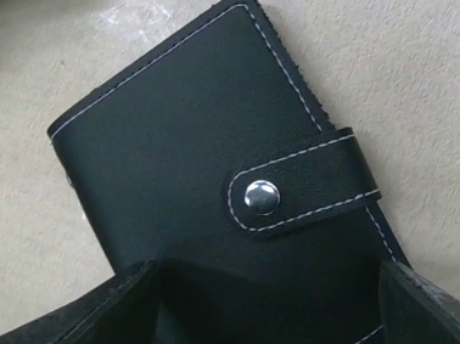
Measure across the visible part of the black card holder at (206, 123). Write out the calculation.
True size ≈ 7.1 cm
Opposite edges: (136, 262), (357, 144)
Apparent size = √((357 - 136)² + (262 - 144)²) = 251 px
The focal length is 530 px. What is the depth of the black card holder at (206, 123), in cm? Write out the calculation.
Distance = focal length · true size / apparent size = 530 · 7.1 / 251 = 15.0 cm
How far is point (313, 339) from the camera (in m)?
0.145
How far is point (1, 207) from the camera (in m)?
0.186
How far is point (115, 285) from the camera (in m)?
0.118
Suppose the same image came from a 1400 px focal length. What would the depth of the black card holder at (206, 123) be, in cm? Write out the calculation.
Distance = focal length · true size / apparent size = 1400 · 7.1 / 251 = 39.6 cm
